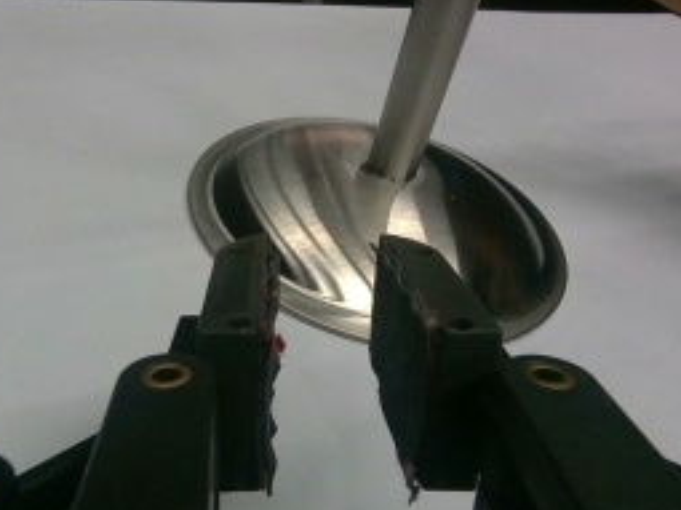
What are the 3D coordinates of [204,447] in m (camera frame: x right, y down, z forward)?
(-0.014, 0.020, 0.058)

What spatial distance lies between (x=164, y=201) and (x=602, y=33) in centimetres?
47.8

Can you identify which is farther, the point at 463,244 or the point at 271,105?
the point at 271,105

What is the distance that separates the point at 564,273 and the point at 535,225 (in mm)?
27

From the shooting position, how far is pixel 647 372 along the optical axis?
0.194m

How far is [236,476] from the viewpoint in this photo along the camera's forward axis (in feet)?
0.258

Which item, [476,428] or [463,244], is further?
[463,244]

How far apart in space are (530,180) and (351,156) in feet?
0.301

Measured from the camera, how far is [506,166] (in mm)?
292

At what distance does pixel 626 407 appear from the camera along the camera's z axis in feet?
0.588

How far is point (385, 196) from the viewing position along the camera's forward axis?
21.1 centimetres

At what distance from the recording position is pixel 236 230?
195 millimetres

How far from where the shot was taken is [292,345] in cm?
16.6

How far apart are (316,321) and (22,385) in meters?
0.082

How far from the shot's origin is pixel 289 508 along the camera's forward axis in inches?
5.00

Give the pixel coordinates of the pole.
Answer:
[431,54]

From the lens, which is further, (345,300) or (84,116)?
(84,116)

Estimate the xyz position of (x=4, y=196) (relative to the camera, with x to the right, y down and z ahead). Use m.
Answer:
(-0.116, -0.020, 0.187)
